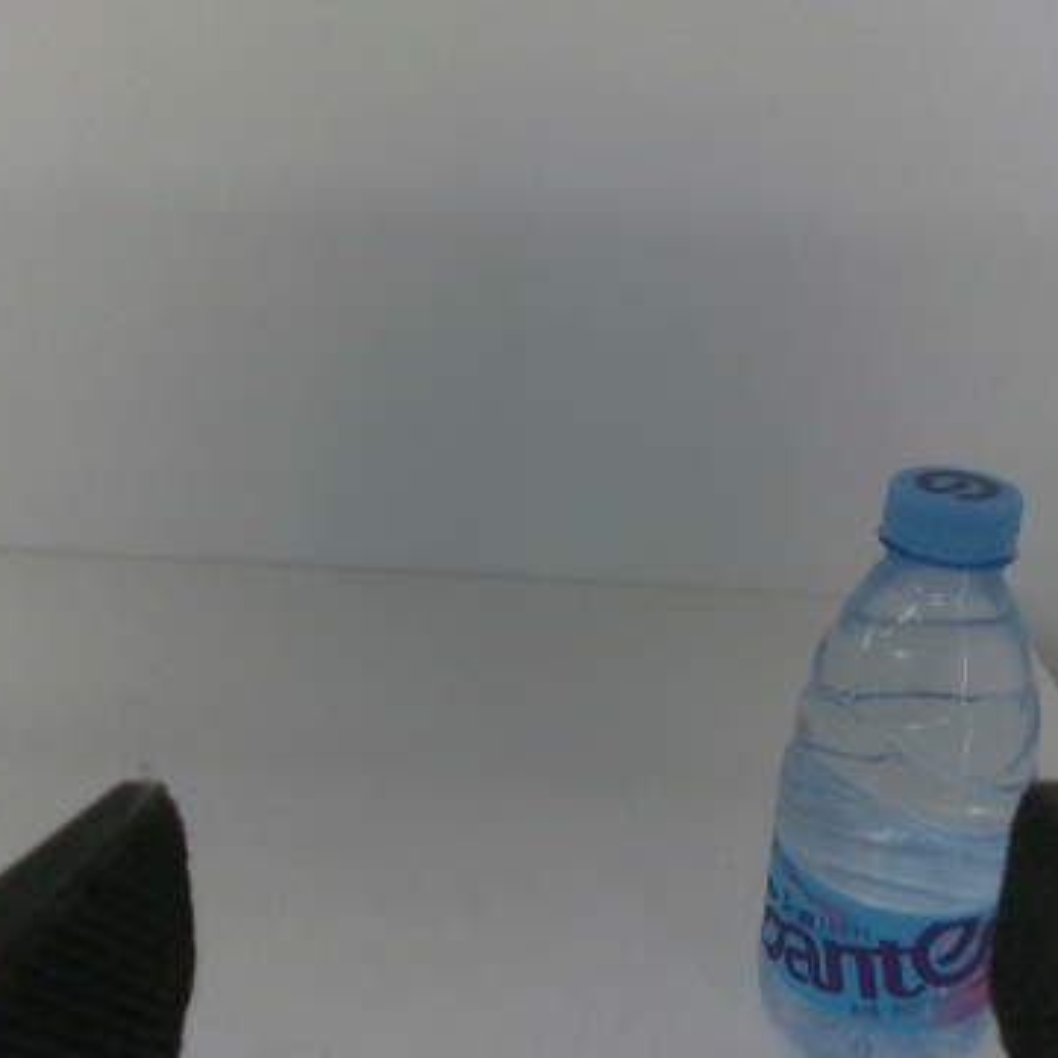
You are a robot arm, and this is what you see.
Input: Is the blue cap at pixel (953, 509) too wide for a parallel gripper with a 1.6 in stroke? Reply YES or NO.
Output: NO
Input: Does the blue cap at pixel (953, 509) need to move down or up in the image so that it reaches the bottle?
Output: Down
